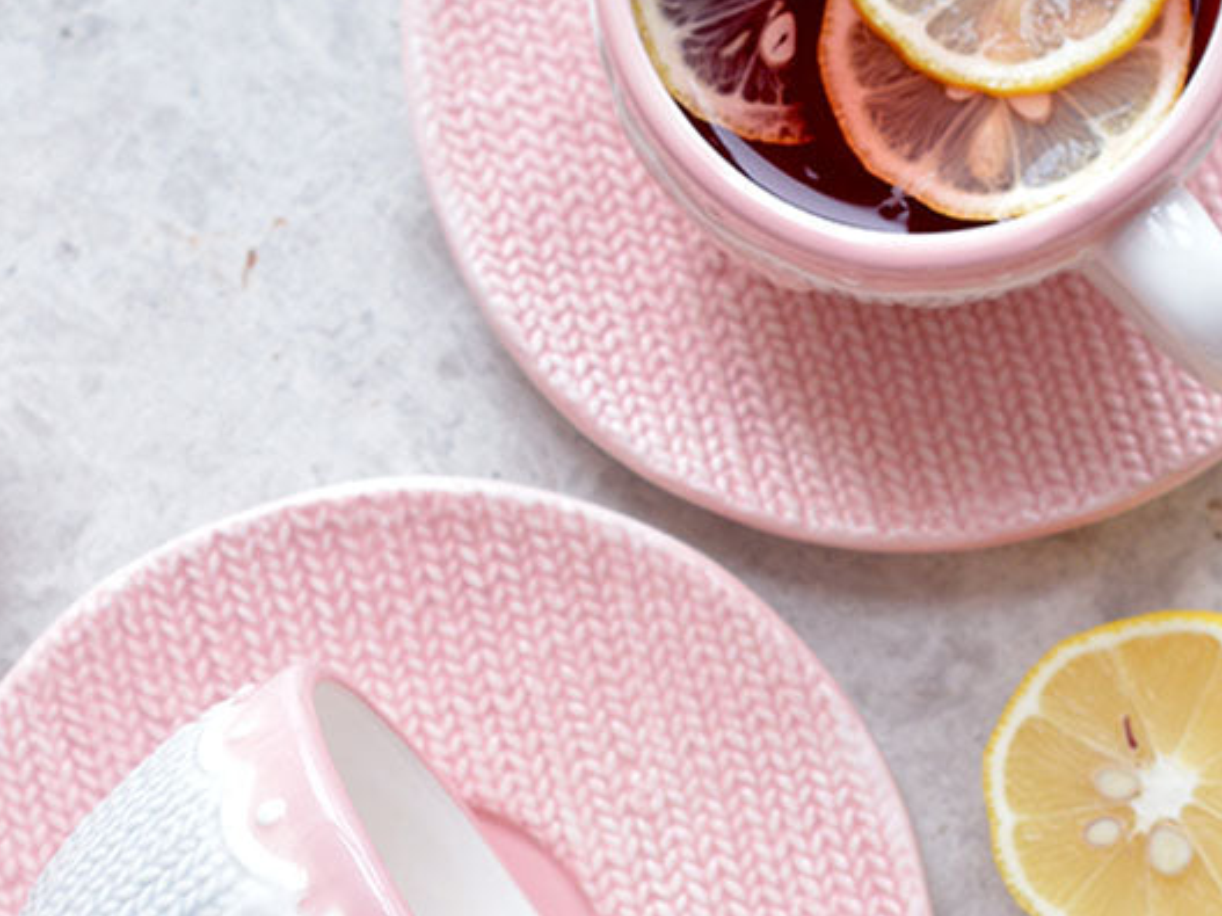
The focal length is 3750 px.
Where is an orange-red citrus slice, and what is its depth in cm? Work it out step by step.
Pixel: (995, 128)
Edge pixels: (838, 119), (1172, 105)
Size in the image = √((1172 − 838)² + (119 − 105)²) = 334 px
Physical size ≈ 4.9 cm
Distance from the camera = focal length × physical size / size in the image = 3750 × 4.9 / 334 = 55.0 cm
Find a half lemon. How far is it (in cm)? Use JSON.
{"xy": [1169, 791], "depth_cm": 59.4}
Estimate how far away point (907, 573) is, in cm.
61.8
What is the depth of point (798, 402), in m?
0.600
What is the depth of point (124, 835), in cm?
53.8
